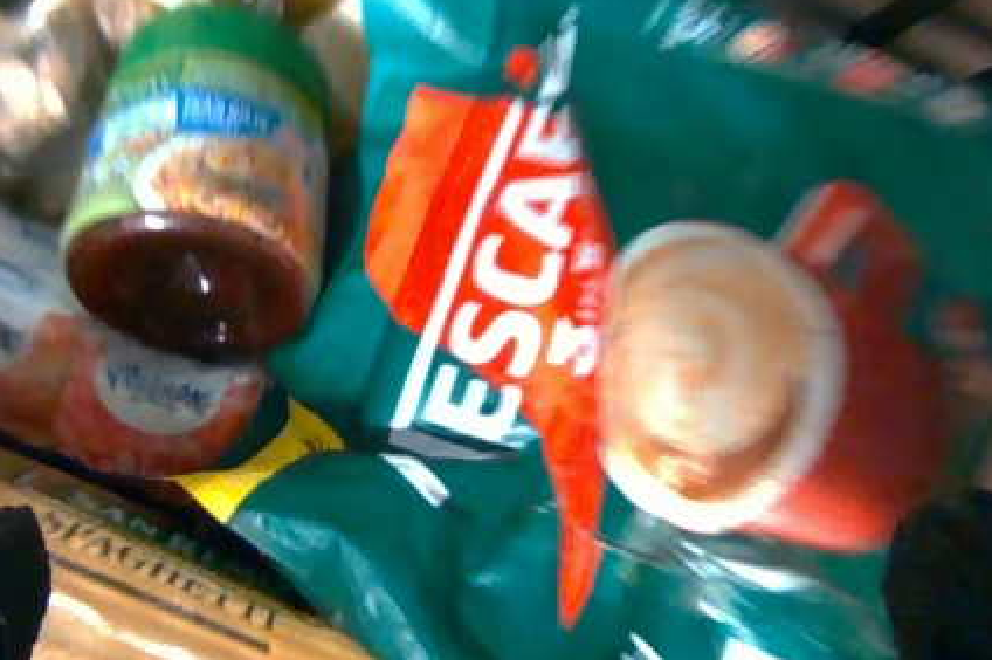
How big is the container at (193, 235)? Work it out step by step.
True size ≈ 10.2 cm
Opposite edges: (162, 349), (266, 17)
Size in pixels = √((266 − 162)² + (349 − 17)²) = 348 px
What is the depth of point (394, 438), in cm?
18.7
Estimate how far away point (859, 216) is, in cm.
15.0
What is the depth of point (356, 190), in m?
0.228
